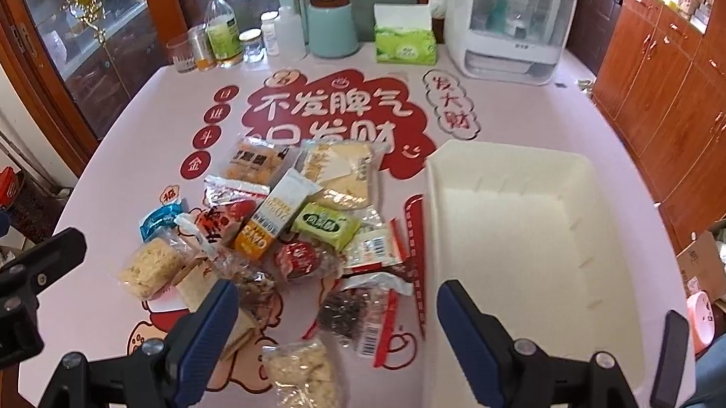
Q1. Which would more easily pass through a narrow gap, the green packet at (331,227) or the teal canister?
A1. the green packet

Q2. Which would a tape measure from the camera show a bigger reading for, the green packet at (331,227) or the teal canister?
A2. the teal canister

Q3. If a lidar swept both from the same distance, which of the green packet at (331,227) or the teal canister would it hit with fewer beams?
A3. the green packet

